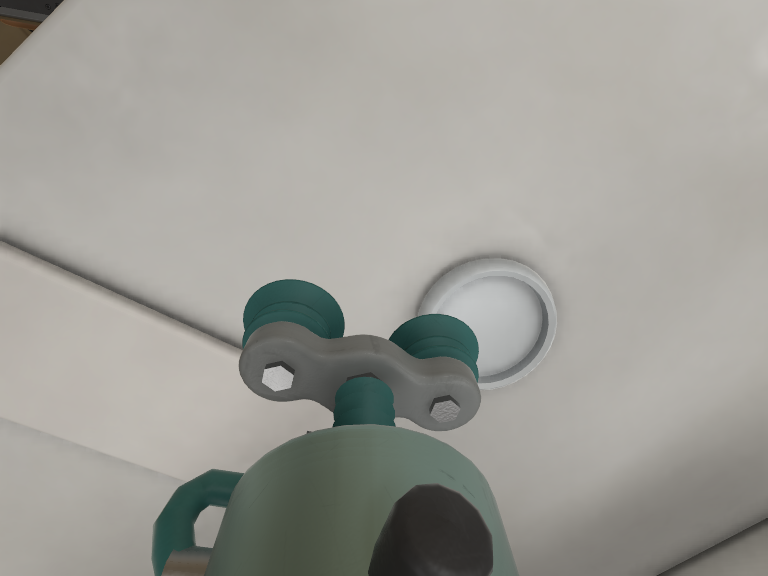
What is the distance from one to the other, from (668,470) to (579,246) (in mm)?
322

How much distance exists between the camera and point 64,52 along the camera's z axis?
0.270m

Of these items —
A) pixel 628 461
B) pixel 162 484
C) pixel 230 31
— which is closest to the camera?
pixel 230 31

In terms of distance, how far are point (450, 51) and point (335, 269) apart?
0.191 m

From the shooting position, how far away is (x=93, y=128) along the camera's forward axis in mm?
288

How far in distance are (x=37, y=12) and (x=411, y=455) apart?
0.979m

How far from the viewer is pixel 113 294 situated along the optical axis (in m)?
0.324

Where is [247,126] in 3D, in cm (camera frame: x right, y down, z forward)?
(-10.3, -12.2, 29.6)

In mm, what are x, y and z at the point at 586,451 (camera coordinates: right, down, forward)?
(230, 185, 443)

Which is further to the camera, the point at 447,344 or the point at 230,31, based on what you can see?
the point at 230,31

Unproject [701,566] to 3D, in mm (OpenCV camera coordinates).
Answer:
(416, 365, 512)

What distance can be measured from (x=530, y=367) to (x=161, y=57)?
1.289 ft

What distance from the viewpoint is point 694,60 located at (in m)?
0.306

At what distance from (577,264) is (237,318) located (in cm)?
31.3

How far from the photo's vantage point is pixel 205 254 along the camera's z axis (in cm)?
32.8

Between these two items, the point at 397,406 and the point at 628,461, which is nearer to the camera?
the point at 397,406

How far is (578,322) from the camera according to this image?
38.2 centimetres

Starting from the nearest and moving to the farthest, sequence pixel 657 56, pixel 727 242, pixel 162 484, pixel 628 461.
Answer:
1. pixel 657 56
2. pixel 727 242
3. pixel 162 484
4. pixel 628 461

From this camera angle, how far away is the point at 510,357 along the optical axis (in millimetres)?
380

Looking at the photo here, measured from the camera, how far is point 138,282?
1.088ft

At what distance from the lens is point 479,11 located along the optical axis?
28.2 centimetres

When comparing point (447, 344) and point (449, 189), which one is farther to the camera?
point (449, 189)

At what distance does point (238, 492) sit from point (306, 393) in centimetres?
4.6
